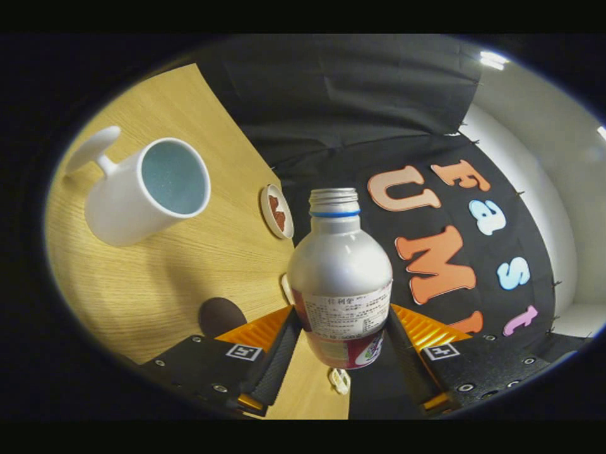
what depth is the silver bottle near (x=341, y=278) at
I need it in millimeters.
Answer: 97 millimeters
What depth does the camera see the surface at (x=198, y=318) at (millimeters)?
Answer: 202 millimeters
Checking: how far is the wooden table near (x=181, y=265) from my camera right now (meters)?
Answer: 0.212 meters
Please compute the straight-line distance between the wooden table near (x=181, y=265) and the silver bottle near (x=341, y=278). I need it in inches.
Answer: 8.0 inches
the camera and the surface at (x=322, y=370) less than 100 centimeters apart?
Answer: yes
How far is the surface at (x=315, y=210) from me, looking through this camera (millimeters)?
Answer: 107 millimeters
